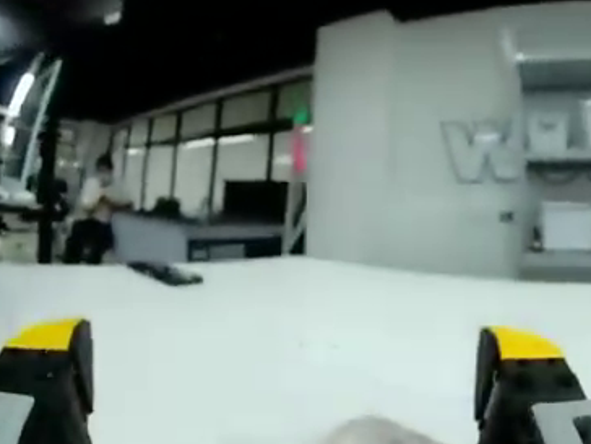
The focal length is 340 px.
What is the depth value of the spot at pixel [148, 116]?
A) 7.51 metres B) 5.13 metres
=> B
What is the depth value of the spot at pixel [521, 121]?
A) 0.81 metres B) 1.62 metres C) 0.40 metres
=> B
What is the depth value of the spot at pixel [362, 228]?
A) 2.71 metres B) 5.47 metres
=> A
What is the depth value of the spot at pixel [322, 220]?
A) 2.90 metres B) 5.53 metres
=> A
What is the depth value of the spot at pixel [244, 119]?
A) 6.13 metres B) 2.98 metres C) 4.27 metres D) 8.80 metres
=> C
